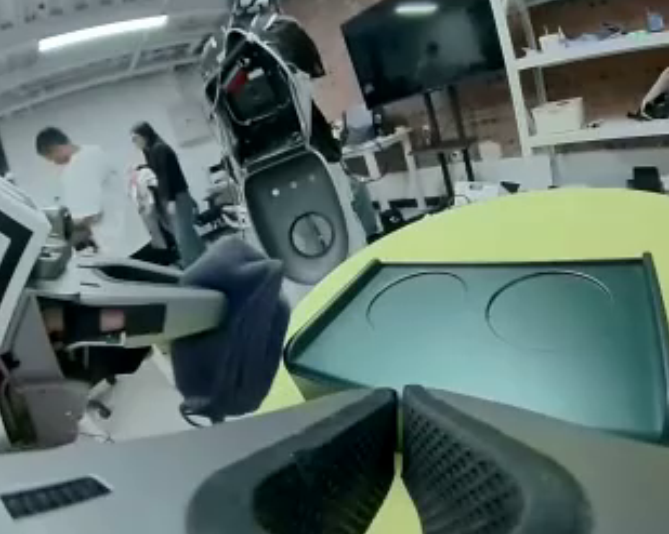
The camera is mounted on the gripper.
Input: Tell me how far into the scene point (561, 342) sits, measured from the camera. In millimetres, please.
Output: 161 mm
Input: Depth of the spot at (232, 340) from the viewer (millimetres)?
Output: 245 mm
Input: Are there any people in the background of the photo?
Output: Yes, there are.
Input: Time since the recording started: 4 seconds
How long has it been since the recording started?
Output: 4 seconds
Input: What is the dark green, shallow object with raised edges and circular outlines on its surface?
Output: It is a tray.
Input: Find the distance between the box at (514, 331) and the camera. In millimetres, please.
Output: 186 mm
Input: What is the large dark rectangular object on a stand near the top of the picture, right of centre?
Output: It is a large flat screen, like a TV or monitor.
